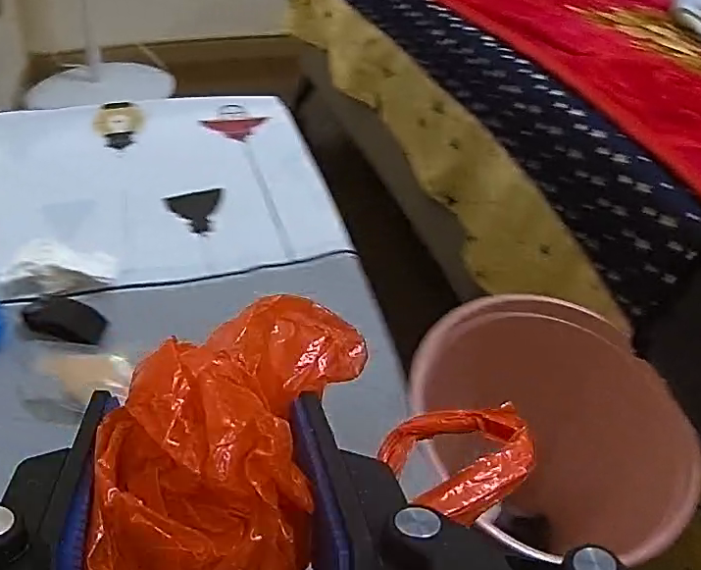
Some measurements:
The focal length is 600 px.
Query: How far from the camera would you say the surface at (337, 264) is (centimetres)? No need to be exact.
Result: ~50 centimetres
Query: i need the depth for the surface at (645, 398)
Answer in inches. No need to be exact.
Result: ~19 inches
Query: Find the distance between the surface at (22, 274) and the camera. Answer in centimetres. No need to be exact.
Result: ~42 centimetres
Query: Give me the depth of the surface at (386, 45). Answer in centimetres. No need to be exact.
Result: ~90 centimetres
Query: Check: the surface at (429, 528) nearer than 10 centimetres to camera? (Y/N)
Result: Y
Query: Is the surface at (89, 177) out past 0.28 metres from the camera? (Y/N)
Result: Y
